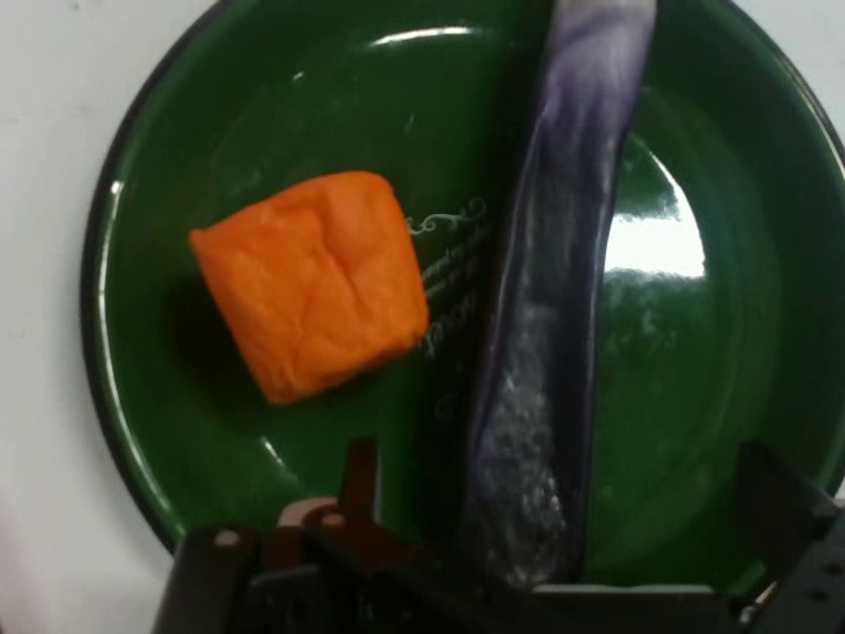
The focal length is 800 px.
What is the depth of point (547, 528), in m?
0.213
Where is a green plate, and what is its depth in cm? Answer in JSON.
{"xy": [280, 93], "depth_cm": 24.5}
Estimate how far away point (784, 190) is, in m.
0.247
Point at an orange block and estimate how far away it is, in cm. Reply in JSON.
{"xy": [312, 270], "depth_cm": 19.1}
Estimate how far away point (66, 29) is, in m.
0.256
